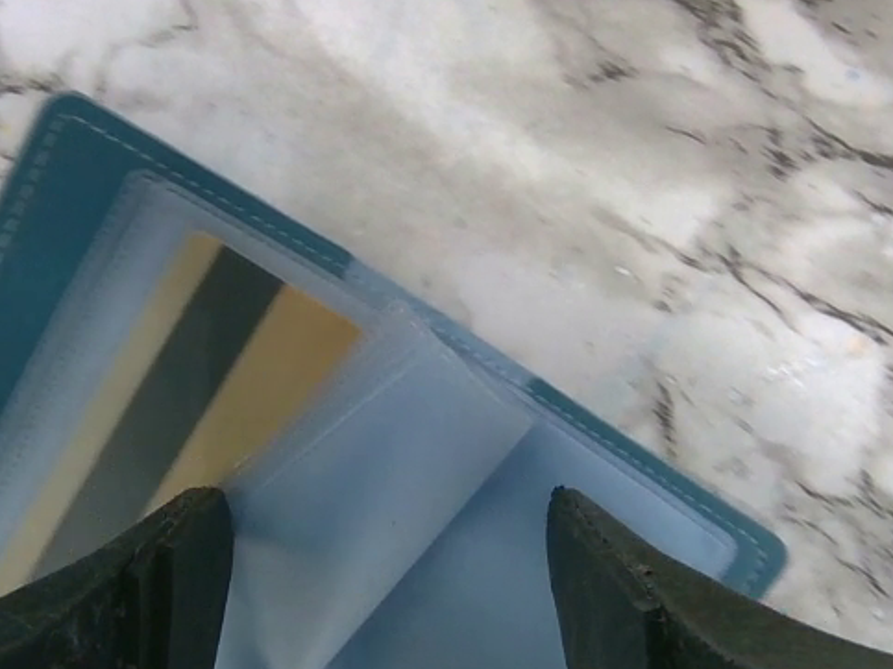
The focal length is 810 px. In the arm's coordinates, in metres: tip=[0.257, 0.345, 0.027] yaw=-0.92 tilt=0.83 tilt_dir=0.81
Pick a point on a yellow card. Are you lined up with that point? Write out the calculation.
Yellow card: at (237, 366)
Spot straight below the gripper: (386, 507)
Error right in the picture ≈ -0.024 m
Error up in the picture ≈ 0.026 m
Picture right, in the arm's axes = (cos(yaw), sin(yaw)) = (cos(-0.92), sin(-0.92)) = (0.606, -0.796)
Picture up, in the arm's axes = (-sin(yaw), cos(yaw)) = (0.796, 0.606)
Move = error right × picture right + error up × picture up = -0.024 × (0.606, -0.796) + 0.026 × (0.796, 0.606) = (0.006, 0.035) m
New position = tip + move = (0.257, 0.345) + (0.006, 0.035) = (0.263, 0.380) m
Length of the move = √(0.006² + 0.035²) = 0.036 m
Lined up (within 0.02 m)? 0.036 ≥ 0.02, so no
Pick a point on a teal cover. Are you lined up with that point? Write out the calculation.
Teal cover: at (26, 198)
Spot straight below the gripper: (386, 507)
Error right in the picture ≈ -0.050 m
Error up in the picture ≈ 0.053 m
Picture right, in the arm's axes = (cos(yaw), sin(yaw)) = (cos(-0.92), sin(-0.92)) = (0.606, -0.796)
Picture up, in the arm's axes = (-sin(yaw), cos(yaw)) = (0.796, 0.606)
Move = error right × picture right + error up × picture up = -0.050 × (0.606, -0.796) + 0.053 × (0.796, 0.606) = (0.012, 0.072) m
New position = tip + move = (0.257, 0.345) + (0.012, 0.072) = (0.269, 0.417) m
Length of the move = √(0.012² + 0.072²) = 0.073 m
Lined up (within 0.02 m)? 0.073 ≥ 0.02, so no
